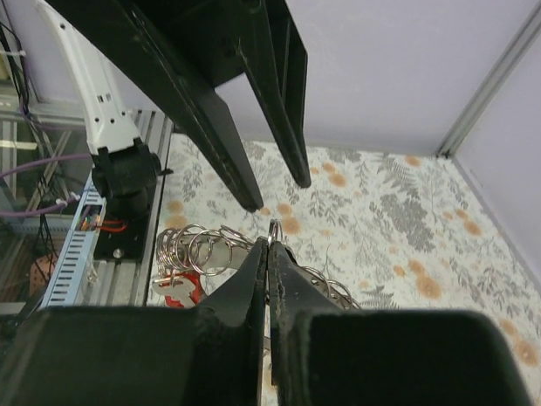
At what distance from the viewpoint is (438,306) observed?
0.572m

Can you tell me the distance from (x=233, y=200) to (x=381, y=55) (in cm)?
44.9

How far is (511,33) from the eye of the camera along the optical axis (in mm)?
721

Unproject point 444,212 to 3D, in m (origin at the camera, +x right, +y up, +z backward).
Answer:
(0.379, -0.021, -0.740)

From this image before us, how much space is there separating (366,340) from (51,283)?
55.1 centimetres

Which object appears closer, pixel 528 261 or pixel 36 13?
pixel 36 13

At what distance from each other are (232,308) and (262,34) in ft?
0.336

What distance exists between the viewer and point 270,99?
0.460 feet

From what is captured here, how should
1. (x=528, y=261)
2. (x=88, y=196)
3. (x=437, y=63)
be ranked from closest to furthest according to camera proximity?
(x=88, y=196)
(x=528, y=261)
(x=437, y=63)

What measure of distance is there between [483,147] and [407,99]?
226 mm

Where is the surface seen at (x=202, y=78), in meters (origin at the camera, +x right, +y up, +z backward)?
(-0.034, 0.061, -0.168)

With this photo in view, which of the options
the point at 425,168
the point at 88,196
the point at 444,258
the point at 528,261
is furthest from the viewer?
the point at 425,168

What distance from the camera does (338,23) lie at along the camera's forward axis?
678 millimetres

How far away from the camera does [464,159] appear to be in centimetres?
89.4

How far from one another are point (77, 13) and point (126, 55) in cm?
2.0

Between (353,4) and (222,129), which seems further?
(353,4)

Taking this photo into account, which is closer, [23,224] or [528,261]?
[528,261]

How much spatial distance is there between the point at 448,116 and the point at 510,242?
34.2 centimetres

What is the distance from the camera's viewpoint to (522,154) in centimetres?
72.7

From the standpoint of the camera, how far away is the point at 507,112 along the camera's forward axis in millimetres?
766

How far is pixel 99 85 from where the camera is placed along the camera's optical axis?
0.429m

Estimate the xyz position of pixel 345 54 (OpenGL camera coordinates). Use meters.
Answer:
(0.159, 0.317, -0.728)

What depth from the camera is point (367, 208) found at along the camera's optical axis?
70.2cm
